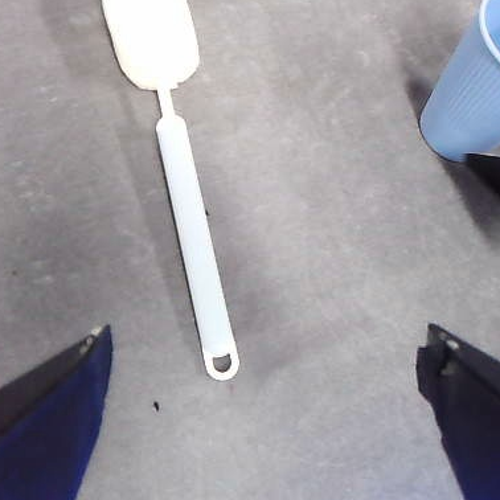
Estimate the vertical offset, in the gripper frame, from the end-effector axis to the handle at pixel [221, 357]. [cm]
down: 12.4 cm
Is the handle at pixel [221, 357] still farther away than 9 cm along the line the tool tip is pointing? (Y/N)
Y
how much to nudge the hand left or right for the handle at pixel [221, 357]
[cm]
left: 2.8 cm
